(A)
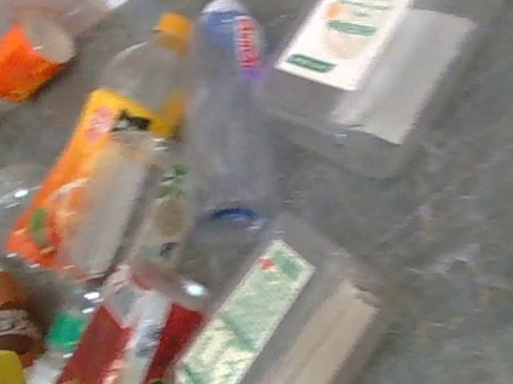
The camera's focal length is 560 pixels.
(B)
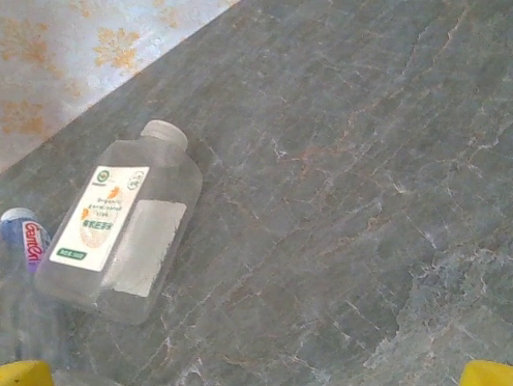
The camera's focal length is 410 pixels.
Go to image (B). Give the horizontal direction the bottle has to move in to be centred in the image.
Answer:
right
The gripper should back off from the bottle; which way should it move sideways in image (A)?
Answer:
left
